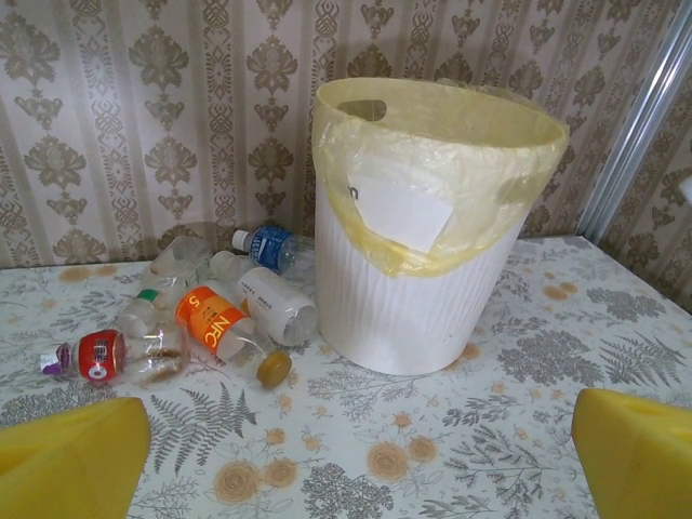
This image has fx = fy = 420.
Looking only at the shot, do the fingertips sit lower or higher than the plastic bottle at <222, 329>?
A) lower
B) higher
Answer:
A
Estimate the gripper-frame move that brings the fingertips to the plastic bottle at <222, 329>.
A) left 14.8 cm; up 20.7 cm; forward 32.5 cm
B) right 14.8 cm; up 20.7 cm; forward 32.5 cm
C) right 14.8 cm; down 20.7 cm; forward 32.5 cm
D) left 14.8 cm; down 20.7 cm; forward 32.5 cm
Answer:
D
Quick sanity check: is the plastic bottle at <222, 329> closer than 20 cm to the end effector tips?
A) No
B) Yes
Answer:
A
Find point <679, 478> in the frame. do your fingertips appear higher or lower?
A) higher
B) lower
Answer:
A
